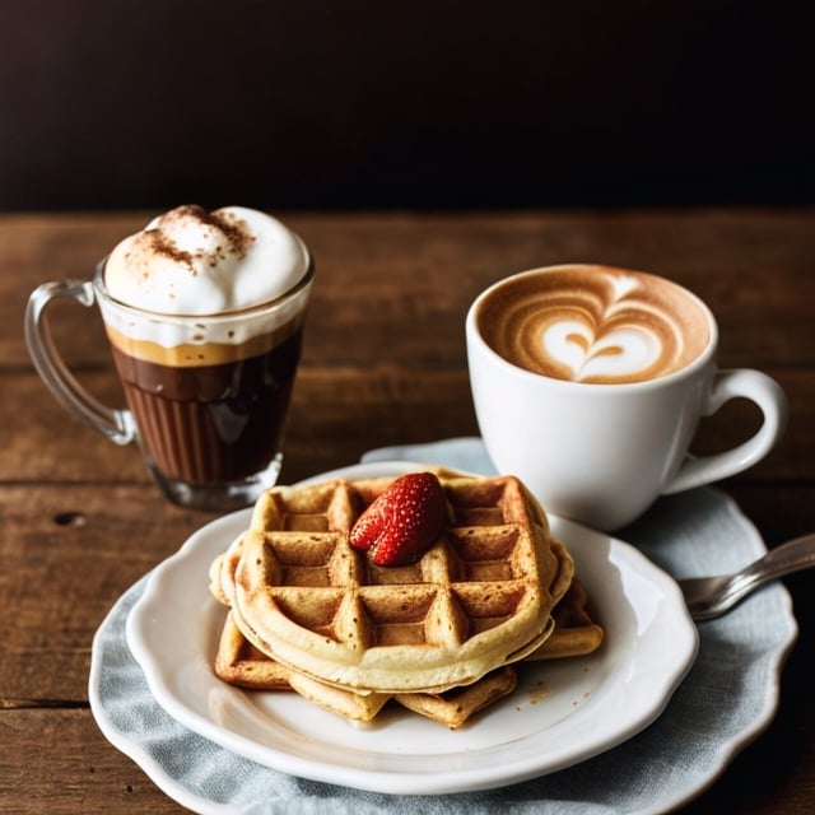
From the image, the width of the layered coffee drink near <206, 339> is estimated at 79 mm.
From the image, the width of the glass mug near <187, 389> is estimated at 119 mm.
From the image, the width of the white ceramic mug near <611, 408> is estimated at 129 mm.
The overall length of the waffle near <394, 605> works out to 127 mm.
